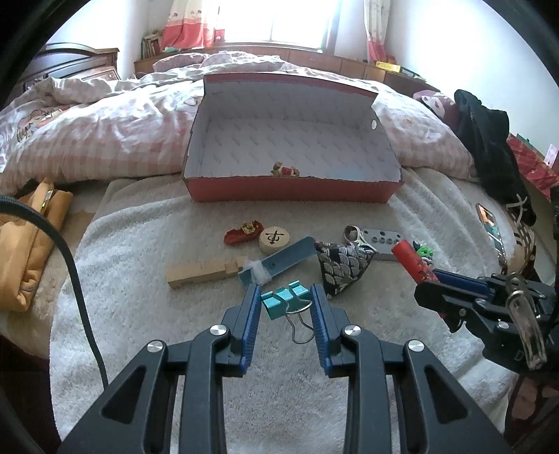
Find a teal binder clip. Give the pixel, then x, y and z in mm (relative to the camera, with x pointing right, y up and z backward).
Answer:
(284,300), at (0, -36, -112)

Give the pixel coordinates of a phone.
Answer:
(489, 223)

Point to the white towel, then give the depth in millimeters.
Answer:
(174, 331), 143 millimeters

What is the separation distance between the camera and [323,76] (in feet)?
3.059

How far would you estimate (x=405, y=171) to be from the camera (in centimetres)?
35.6

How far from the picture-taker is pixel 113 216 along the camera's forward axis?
21.5 centimetres

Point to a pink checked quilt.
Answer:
[104, 129]

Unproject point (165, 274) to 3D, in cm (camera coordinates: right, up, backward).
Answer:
(-11.3, -3.8, -18.0)

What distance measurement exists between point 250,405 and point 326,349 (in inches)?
3.66

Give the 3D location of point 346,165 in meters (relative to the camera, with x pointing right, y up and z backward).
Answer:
(0.096, 0.107, -0.311)

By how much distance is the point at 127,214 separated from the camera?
222 millimetres

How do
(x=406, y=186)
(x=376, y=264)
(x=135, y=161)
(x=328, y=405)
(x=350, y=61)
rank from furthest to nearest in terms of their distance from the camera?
(x=350, y=61)
(x=406, y=186)
(x=135, y=161)
(x=376, y=264)
(x=328, y=405)

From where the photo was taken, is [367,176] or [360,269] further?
[367,176]

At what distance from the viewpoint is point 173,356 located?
6.5cm

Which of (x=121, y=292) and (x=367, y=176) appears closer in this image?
(x=121, y=292)

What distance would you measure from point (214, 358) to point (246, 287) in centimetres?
10.8

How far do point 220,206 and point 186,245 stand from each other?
69 millimetres

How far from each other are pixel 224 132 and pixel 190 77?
1.152ft

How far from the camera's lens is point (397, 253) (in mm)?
143

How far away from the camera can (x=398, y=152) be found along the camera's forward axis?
0.351 metres

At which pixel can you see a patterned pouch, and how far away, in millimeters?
[342,267], 169 millimeters

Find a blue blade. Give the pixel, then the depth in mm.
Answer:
[289, 256], 195 mm

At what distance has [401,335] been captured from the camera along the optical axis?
155 mm
